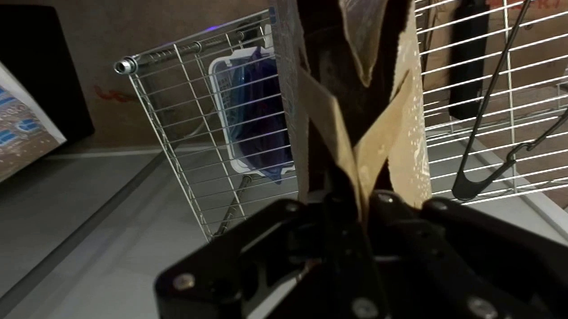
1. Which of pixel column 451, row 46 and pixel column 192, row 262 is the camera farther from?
pixel column 451, row 46
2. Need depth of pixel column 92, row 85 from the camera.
165.3 centimeters
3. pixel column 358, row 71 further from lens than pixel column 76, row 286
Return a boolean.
false
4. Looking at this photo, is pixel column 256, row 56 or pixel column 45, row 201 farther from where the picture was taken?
pixel column 45, row 201
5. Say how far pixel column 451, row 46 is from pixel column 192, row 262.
79.9 centimeters
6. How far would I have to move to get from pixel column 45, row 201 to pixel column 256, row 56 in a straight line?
110.7 centimeters
